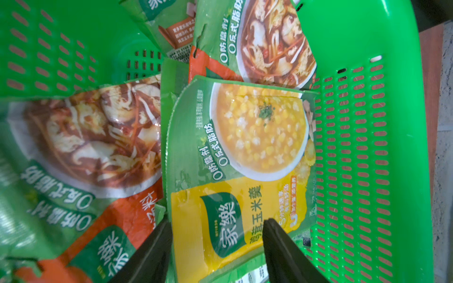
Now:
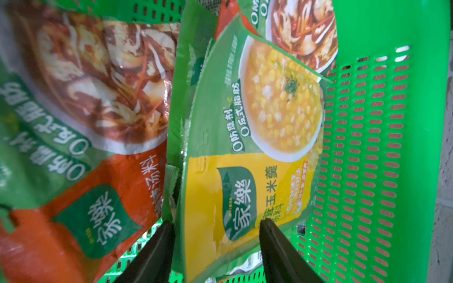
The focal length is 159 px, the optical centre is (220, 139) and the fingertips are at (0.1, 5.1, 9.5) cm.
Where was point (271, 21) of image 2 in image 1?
[242, 55]
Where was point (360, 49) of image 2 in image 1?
[337, 62]
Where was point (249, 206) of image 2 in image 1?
[235, 225]
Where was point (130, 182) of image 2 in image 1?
[133, 219]
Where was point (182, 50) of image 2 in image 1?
[165, 99]
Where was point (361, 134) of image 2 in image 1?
[350, 143]
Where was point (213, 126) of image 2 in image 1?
[190, 164]
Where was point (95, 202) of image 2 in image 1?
[103, 243]
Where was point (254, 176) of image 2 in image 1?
[238, 198]
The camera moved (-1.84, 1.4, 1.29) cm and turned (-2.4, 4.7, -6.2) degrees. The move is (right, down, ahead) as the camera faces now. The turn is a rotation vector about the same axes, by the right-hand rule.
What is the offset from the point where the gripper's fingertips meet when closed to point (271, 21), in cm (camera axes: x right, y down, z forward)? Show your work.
In image 1: (242, 55)
Lens distortion: small
With the camera's turn undone = (242, 55) rotated by (2.4, -4.7, 6.2) degrees = (239, 49)
Parallax in x = 239 - 271 = -32 px
Pixels from centre = 239 - 220 = 19 px
Depth = (focal length * move right - pixels from centre * move ahead) / parallax = (159 * (-1.84) - 19 * 1.29) / (-32) = (-292.56 - 24.51) / (-32) = -317.07 / (-32) = 9.9 cm
Right of the camera ≈ 3.2 cm
Down from the camera ≈ -6.9 cm
Offset = (right, down, depth) - fingertips = (3.2, -6.9, 9.9) - (0.1, 5.1, 9.5) = (3.1, -12.0, 0.4) cm
Between the fingers? no
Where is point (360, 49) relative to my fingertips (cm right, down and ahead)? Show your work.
In image 1: (337, 62)
Lens distortion: small
With the camera's turn undone = (337, 62) rotated by (2.4, -4.7, 6.2) degrees = (327, 70)
Parallax in x = 327 - 360 = -33 px
Pixels from centre = 327 - 220 = 107 px
Depth = (focal length * move right - pixels from centre * move ahead) / parallax = (159 * (-1.84) - 107 * 1.29) / (-33) = (-292.56 - 138.03) / (-33) = -430.59 / (-33) = 13.0 cm
Right of the camera ≈ 11.5 cm
Down from the camera ≈ -6.8 cm
Offset = (right, down, depth) - fingertips = (11.5, -6.8, 13.0) - (0.1, 5.1, 9.5) = (11.4, -11.9, 3.5) cm
Between the fingers? no
